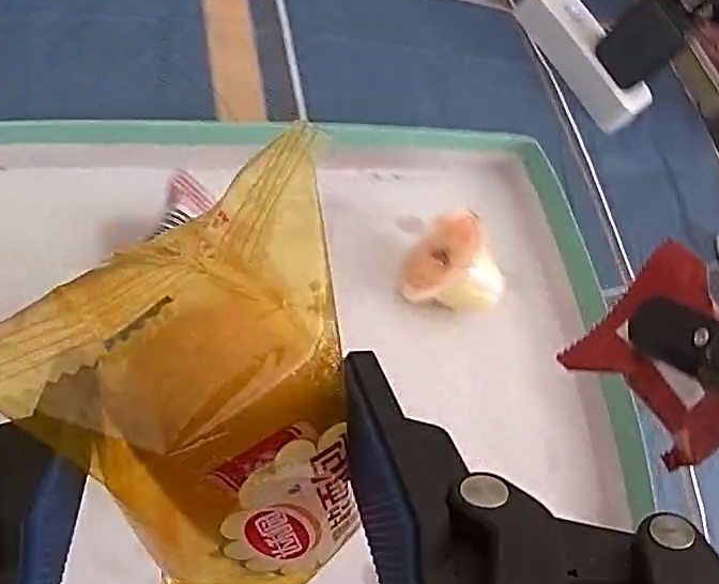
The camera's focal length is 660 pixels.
### How far into the scene is pixel (146, 502), counting from the camera in centimeters? A rough figure will do. Digits only.
9

### Need depth of pixel (471, 571) from the camera. Measure in centimeters. A rough figure will do. Digits only.
7

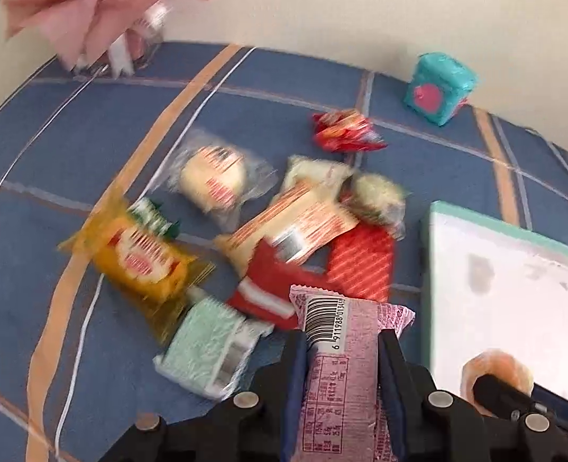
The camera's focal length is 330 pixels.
### How far into the scene is pixel (439, 281), counting from the camera in centimeters? A rough figure will do. Digits only.
27

### Need depth of pixel (249, 412) from the camera. Measure in centimeters. A rough figure will do. Digits only.
7

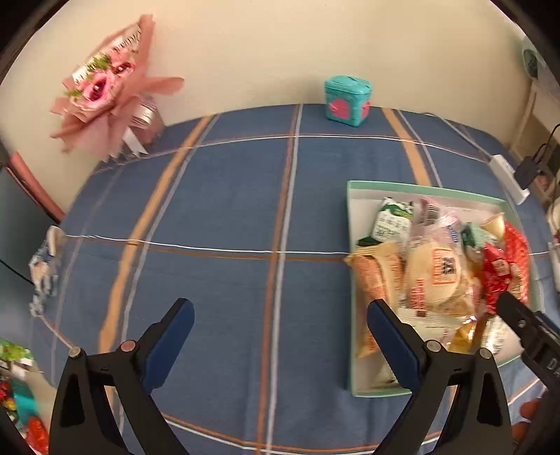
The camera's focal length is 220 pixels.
### How far into the scene is pixel (419, 265), counting from the camera in centimeters? A rough figure will do. Digits only.
15

### Need depth of pixel (112, 127) from the camera. Measure in centimeters. A rough figure will do. Digits only.
30

